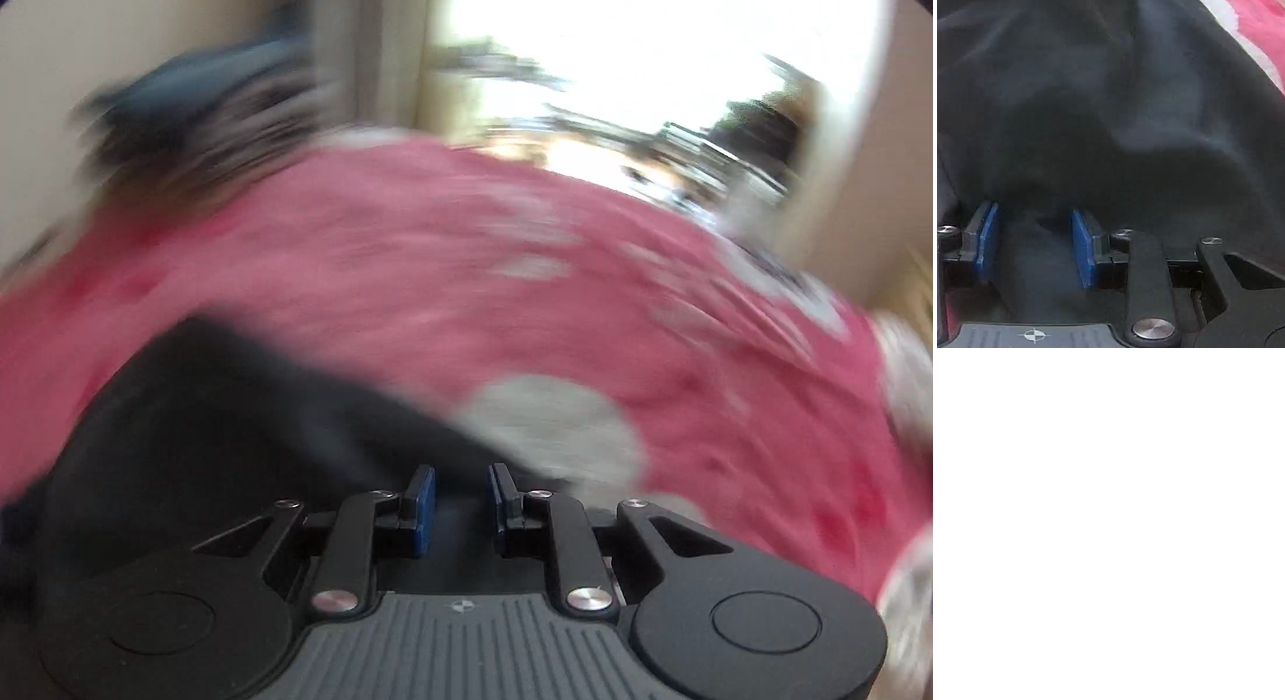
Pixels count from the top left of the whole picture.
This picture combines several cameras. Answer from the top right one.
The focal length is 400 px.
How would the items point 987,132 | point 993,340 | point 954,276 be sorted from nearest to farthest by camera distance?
1. point 993,340
2. point 954,276
3. point 987,132

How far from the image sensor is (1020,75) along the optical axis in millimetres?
146

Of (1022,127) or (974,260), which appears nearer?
(974,260)

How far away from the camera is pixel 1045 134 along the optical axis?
0.145m

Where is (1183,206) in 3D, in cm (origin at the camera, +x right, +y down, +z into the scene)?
(3.2, 1.5, 17.1)

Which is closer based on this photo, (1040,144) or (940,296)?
(940,296)

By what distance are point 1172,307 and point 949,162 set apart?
0.342ft

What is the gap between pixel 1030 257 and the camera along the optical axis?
5.55 inches

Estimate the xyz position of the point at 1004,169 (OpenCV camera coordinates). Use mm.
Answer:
(-38, -1, 141)

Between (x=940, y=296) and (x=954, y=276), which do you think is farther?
(x=954, y=276)

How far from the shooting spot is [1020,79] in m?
0.145

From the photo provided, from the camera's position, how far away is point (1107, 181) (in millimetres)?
156

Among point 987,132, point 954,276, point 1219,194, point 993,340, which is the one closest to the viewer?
point 993,340

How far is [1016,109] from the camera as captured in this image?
0.142 m

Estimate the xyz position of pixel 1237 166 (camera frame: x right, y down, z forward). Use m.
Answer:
(0.061, -0.002, 0.186)

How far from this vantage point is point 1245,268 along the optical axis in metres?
0.093

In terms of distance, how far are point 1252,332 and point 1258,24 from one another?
357 mm

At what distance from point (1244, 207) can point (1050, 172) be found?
0.320ft

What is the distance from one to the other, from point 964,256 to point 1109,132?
0.080m

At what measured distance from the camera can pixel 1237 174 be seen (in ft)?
0.609

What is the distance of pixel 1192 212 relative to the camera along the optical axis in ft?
0.567

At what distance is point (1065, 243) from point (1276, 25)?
0.353m
